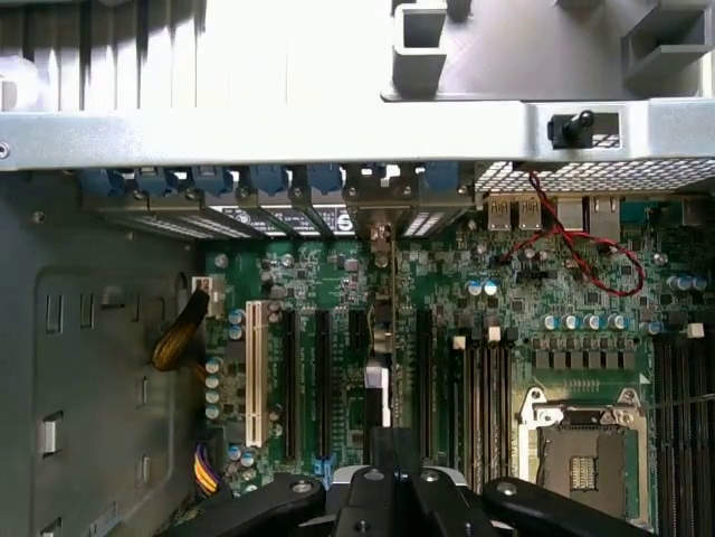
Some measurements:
Input: Check whether pixel 91,192 lies at a greater depth than pixel 446,411. Write 1 for yes and 0 for no.
Output: 0
Input: depth of pixel 242,66
(Unit: cm) Round it.
Output: 30 centimetres
Input: Would you say pixel 105,429 sits under 40 centimetres away from the camera? Write 1 for yes and 0 for no.
Output: 1
Input: Distance from camera to pixel 539,55: does it exceed 50 centimetres? Write 1 for yes and 0 for no.
Output: 0
Input: Does pixel 216,56 fall at a range of less than 60 centimetres from the camera? Write 1 for yes and 0 for no.
Output: 1
Input: distance camera pixel 623,267
(Unit: cm) Round it.
Output: 27 centimetres
